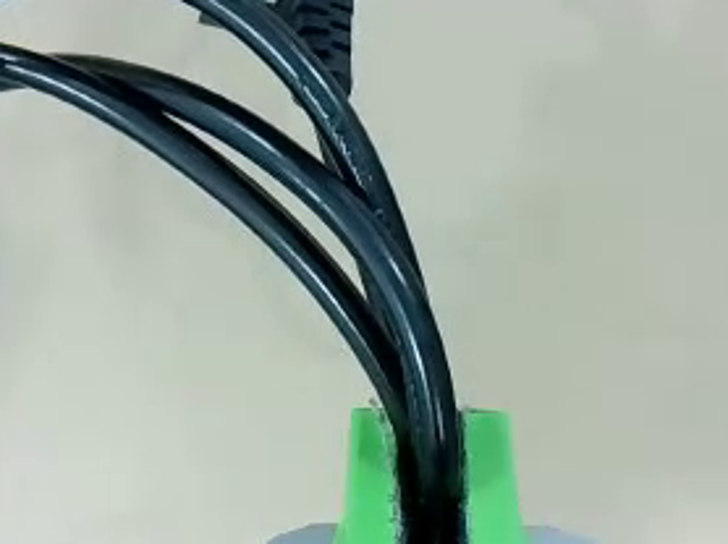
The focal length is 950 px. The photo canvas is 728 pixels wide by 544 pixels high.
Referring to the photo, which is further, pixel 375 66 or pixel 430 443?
pixel 375 66

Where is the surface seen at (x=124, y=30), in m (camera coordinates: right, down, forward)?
(-0.092, -0.091, 0.346)

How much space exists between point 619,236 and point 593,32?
0.258ft

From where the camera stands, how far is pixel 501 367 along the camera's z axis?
1.179 feet

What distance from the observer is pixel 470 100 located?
34.8 centimetres

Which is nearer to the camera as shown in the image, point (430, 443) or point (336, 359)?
point (430, 443)

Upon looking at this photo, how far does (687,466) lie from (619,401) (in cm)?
4.2

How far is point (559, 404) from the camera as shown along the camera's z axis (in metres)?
0.36

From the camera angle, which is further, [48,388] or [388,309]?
[48,388]

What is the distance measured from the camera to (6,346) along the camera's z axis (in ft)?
1.18

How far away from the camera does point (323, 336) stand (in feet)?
1.17

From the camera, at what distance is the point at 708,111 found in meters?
0.35

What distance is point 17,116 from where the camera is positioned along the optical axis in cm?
34.9

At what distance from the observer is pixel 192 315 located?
1.172ft

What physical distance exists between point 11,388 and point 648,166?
0.867ft

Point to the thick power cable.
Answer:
(161,142)

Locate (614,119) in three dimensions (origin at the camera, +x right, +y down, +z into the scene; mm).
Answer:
(95, -58, 349)
